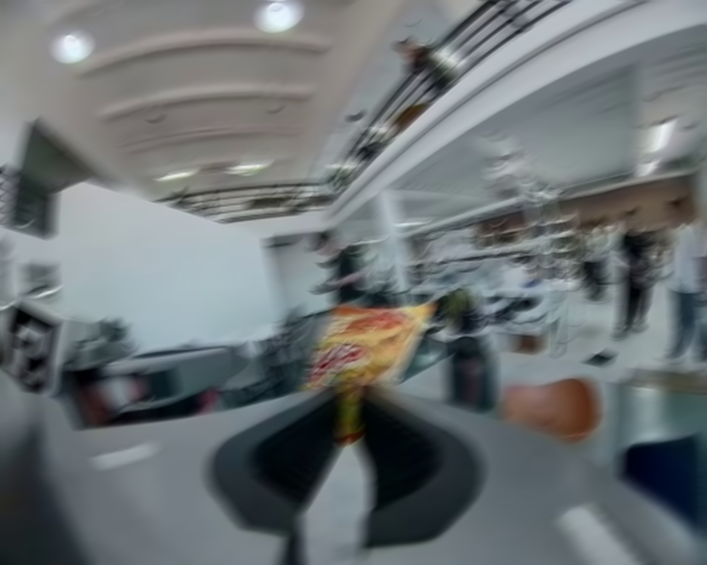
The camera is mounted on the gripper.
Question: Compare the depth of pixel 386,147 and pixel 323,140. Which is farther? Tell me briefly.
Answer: Pixel 323,140 is more distant.

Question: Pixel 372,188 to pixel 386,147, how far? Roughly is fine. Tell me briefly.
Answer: Approximately 0.7 m.

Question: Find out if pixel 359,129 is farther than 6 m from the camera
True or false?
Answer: False

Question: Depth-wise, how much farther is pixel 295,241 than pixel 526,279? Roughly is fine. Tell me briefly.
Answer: It's 3.8 m deeper.

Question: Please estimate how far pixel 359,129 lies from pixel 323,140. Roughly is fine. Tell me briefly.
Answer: About 1.9 m.

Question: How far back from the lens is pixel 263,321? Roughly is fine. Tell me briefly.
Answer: Depth: 3.1 m.

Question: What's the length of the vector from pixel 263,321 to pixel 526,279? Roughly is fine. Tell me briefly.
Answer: Roughly 3.5 m in a straight line.

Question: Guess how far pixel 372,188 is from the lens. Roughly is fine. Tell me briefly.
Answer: Roughly 3.2 m from the viewpoint.

